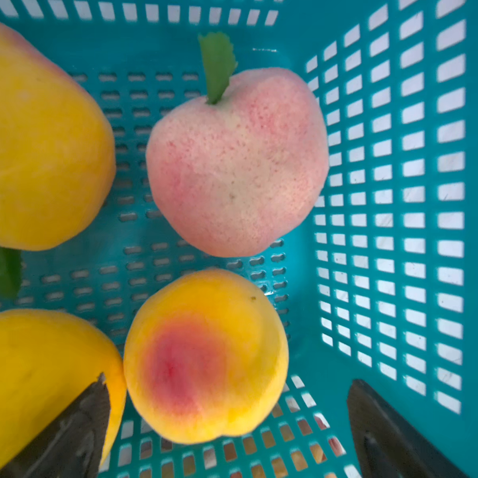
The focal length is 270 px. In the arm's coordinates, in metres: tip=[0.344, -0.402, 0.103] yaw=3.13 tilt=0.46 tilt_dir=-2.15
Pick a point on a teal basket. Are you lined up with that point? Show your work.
Teal basket: pixel (402, 283)
Going straight down, the gripper lands at: (219, 390)
Error right in the image ≈ 0.090 m
Error up in the image ≈ 0.028 m
Image right, in the arm's axes = (cos(yaw), sin(yaw)) = (cos(3.13), sin(3.13)) = (-1.000, 0.012)
Image up, in the arm's axes = (-sin(yaw), cos(yaw)) = (-0.012, -1.000)
Move = error right × image right + error up × image up = 0.090 × (-1.000, 0.012) + 0.028 × (-0.012, -1.000) = (-0.090, -0.027) m
New position = tip + move = (0.344, -0.402) + (-0.090, -0.027) = (0.254, -0.429) m
Distance to move = √((-0.090)² + (-0.027)²) = 0.094 m
Lined up (within 0.02 m)? 0.094 ≥ 0.02, so no
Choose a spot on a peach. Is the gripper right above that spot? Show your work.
Peach: pixel (206, 362)
Going straight down, the gripper lands at: (219, 390)
Error right in the image ≈ -0.005 m
Error up in the image ≈ 0.009 m
Image right, in the arm's axes = (cos(yaw), sin(yaw)) = (cos(3.13), sin(3.13)) = (-1.000, 0.012)
Image up, in the arm's axes = (-sin(yaw), cos(yaw)) = (-0.012, -1.000)
Move = error right × image right + error up × image up = -0.005 × (-1.000, 0.012) + 0.009 × (-0.012, -1.000) = (0.005, -0.009) m
New position = tip + move = (0.344, -0.402) + (0.005, -0.009) = (0.349, -0.411) m
Distance to move = √(0.005² + (-0.009)²) = 0.010 m
Lined up (within 0.02 m)? 0.010 < 0.02, so yes
